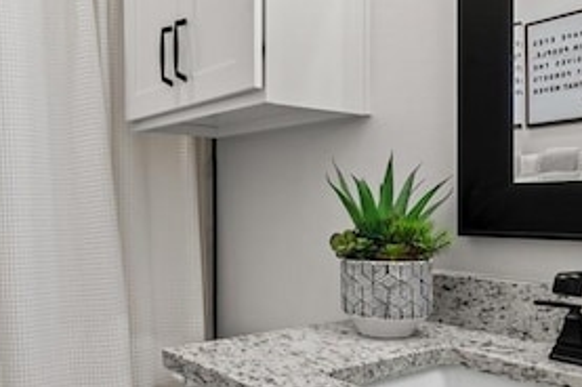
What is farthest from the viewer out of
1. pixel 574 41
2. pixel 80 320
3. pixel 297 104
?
pixel 80 320

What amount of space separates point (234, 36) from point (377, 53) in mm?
334

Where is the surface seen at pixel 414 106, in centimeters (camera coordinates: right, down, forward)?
(25, -18, 133)

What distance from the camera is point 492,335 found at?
3.69 feet

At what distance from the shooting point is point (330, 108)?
4.42ft

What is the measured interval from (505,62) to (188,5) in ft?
2.22

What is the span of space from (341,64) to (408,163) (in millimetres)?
257

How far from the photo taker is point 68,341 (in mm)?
1537

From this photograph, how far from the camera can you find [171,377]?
179 cm

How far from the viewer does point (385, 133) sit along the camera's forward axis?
139 centimetres

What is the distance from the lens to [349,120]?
4.78 ft

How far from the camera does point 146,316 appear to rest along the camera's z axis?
5.69 ft

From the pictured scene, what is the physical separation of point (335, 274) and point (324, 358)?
52 cm

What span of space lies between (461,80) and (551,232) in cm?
33

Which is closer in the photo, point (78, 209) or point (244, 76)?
point (244, 76)

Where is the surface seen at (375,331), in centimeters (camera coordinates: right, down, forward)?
(14, 24, 111)

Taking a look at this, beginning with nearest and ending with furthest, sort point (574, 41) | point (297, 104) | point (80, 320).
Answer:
point (574, 41) < point (297, 104) < point (80, 320)

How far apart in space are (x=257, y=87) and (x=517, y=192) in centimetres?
51

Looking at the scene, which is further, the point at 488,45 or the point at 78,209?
the point at 78,209

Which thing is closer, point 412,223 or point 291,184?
point 412,223

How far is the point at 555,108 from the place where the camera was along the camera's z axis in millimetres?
1105

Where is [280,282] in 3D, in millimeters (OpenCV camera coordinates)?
(-33, 239, 1661)

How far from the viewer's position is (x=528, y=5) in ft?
3.75
